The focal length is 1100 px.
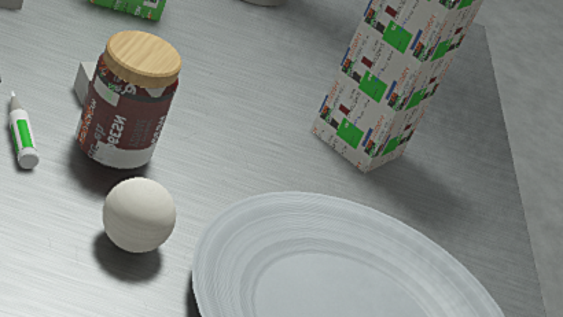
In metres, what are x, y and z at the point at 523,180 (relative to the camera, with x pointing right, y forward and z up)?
(0.551, 2.603, -0.048)

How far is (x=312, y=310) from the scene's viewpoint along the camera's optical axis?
0.864 m

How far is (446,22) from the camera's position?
958 millimetres

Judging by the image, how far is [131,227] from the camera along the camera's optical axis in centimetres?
81.1

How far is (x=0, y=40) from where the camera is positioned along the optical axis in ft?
3.294

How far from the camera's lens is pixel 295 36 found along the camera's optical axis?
1209mm

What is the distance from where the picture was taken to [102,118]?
0.886 metres

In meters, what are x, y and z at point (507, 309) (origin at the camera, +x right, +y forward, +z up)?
(0.188, 0.961, -0.126)

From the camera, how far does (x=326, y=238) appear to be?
933 mm

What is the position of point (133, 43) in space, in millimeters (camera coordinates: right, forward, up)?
(-120, 887, 94)

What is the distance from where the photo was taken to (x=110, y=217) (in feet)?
2.681

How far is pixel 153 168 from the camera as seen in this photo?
0.937 metres
